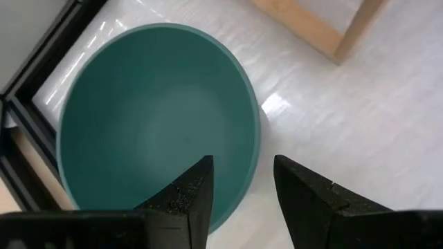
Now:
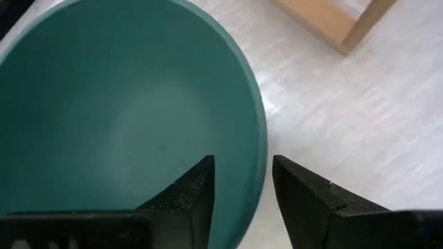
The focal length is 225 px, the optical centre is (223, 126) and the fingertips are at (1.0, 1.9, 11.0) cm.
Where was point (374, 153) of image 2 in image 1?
[363, 148]
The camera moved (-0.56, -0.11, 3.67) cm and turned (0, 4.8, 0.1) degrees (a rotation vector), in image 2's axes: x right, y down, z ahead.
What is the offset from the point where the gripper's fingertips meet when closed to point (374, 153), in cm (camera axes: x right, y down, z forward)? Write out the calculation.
Same point in image 1: (363, 148)
Lens distortion: small
With the camera's turn undone = (363, 148) rotated by (0, -4.8, -0.1) degrees = (338, 147)
Shift in x = 338 − 374 = -36 px
Pixels from centre = 338 − 223 = 115 px
Depth = (focal length × move right − pixels from centre × move ahead) / shift = (225 × (-0.56) − 115 × 3.67) / (-36) = (-126 − 422.05) / (-36) = -548.05 / (-36) = 15.2 cm
Right of the camera ≈ 10.4 cm
Down from the camera ≈ 1.9 cm
From the fingertips = (right, down, depth) − fingertips = (10.4, 1.9, 15.2) − (1.0, 1.9, 11.0) = (9.4, 0.0, 4.2) cm
Between the fingers? no
